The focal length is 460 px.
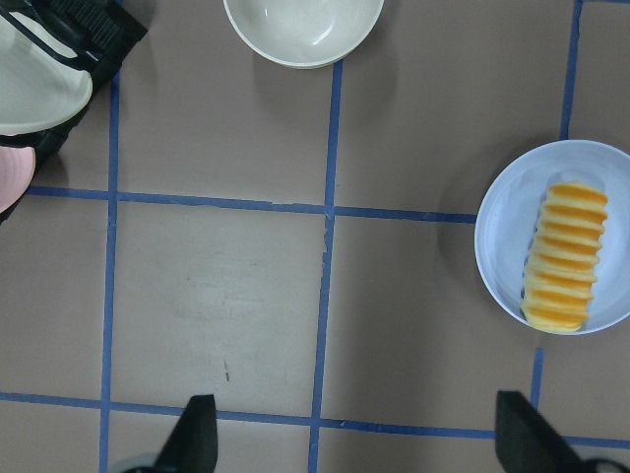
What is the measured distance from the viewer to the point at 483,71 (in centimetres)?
47.8

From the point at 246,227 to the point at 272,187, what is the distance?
0.051m

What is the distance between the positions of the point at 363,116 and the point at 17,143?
345 mm

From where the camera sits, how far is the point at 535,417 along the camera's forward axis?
126 millimetres

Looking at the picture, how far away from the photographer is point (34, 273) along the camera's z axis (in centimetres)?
51.2

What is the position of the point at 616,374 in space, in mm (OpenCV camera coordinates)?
(330, 151, 501)

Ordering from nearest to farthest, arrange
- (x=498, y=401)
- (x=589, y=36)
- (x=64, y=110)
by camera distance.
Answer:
(x=498, y=401), (x=64, y=110), (x=589, y=36)

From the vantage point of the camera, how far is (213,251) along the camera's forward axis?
50.3 cm

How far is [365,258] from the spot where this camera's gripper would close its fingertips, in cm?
34.2

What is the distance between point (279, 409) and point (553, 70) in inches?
18.52

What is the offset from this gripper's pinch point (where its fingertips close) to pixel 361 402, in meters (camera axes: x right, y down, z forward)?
(0.037, 0.126, 0.351)

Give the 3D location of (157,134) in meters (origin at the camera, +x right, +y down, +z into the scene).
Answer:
(-0.173, -0.112, 0.494)

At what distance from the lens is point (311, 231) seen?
1.631ft

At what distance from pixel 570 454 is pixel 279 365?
423mm

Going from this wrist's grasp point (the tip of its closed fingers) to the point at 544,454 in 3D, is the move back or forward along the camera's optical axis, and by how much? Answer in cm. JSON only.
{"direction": "back", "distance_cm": 4.7}

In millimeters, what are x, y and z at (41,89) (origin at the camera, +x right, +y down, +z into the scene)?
(-272, -147, 449)

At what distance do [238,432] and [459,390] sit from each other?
25.2 cm

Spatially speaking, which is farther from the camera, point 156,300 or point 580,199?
point 156,300

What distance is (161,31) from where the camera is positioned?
48.5 cm

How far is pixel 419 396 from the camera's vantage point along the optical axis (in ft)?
1.669

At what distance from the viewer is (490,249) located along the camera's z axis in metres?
0.489

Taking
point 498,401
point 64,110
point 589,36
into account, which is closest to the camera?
point 498,401

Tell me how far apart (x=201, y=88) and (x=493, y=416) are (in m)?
0.481

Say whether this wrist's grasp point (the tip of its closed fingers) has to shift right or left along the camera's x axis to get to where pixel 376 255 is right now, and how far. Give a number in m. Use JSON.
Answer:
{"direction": "right", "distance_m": 0.052}

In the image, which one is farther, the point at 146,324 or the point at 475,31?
the point at 146,324

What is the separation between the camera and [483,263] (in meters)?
0.475
